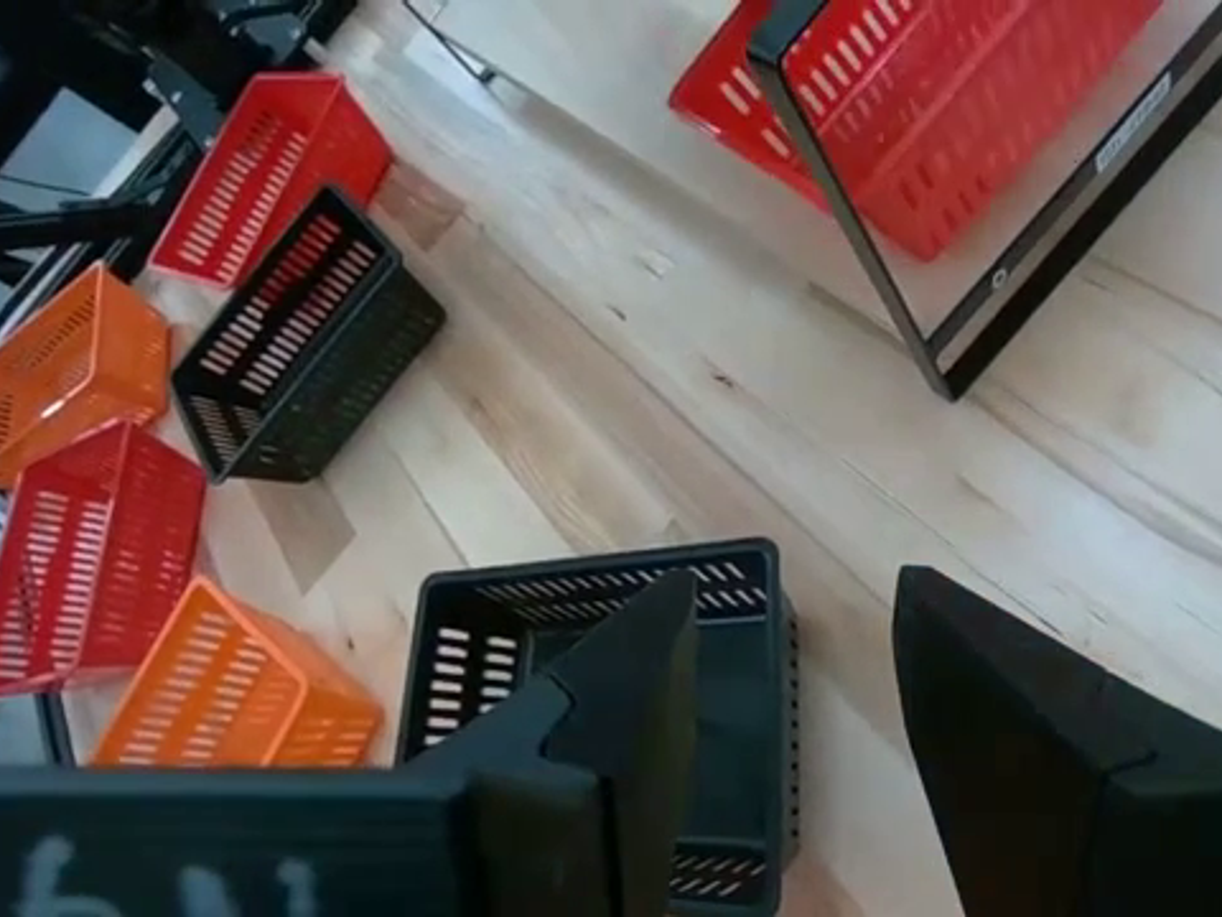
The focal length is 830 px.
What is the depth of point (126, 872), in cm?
3.7
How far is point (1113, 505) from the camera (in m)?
0.281
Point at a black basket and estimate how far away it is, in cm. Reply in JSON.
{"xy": [299, 398], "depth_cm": 44.7}
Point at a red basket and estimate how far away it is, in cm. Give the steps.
Pixel: (39, 615)
Edges: (60, 686), (131, 425)
Span in pixels = √((131 - 60)² + (686 - 425)²) = 270 px
True span ≈ 15.5 cm
Depth = focal length × true span / span in pixels = 830 × 15.5 / 270 = 47.6 cm
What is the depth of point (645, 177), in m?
0.445
